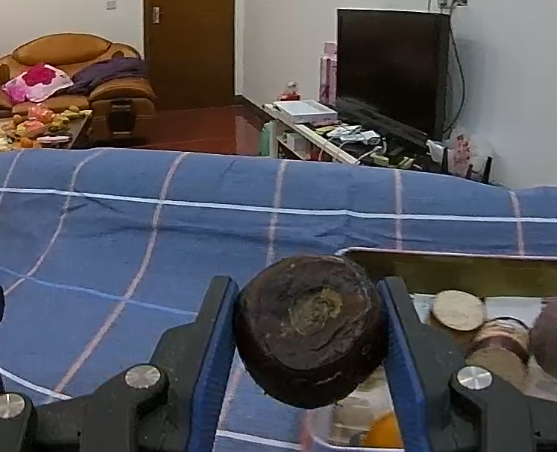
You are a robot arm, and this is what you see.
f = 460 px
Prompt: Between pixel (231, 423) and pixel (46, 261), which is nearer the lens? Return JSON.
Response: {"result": "pixel (231, 423)"}

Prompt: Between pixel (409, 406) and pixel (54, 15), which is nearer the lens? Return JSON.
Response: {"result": "pixel (409, 406)"}

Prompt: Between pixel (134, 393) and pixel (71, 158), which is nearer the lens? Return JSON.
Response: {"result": "pixel (134, 393)"}

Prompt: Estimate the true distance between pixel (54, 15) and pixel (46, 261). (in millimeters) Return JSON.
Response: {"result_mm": 4146}

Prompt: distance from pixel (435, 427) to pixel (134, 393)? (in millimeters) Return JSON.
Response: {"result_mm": 51}

